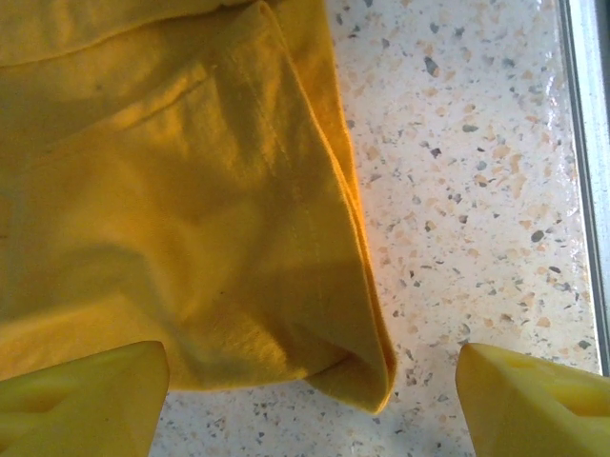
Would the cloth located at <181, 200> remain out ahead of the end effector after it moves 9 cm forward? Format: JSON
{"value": false}
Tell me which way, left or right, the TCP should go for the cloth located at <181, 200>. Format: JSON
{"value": "left"}
